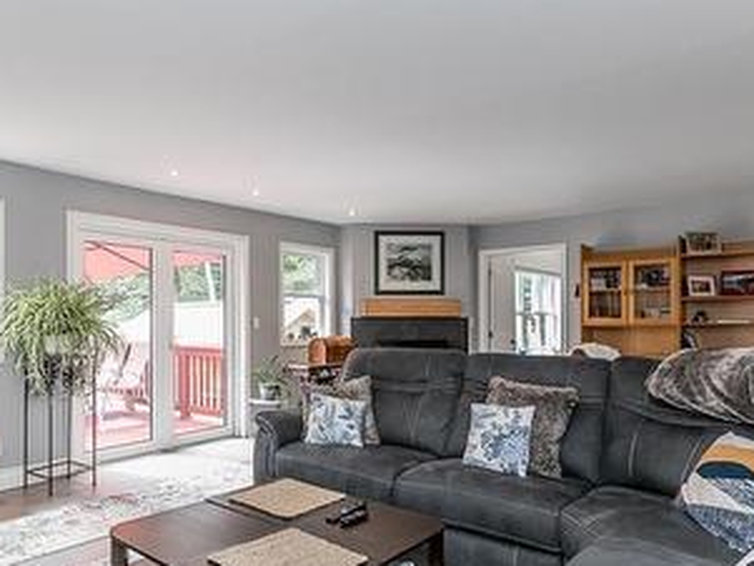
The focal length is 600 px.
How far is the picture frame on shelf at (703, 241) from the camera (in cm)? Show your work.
Endpoints: (681, 243), (721, 243)
Physical size ≈ 35.8 cm
Size in pixels = 721 - 681 = 40 px
Depth = focal length * physical size / size in pixels = 600 * 35.8 / 40 = 537.0 cm
